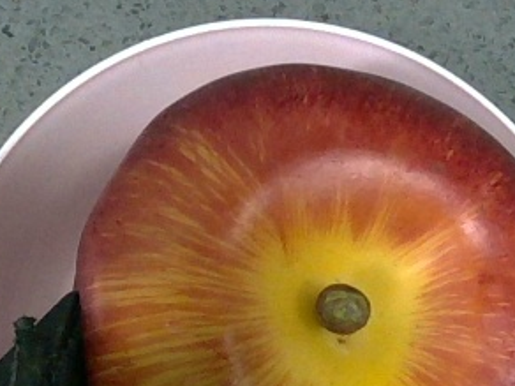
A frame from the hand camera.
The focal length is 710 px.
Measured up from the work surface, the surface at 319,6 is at zero centimetres.
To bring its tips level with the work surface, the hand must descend six centimetres.
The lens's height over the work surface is sixteen centimetres.
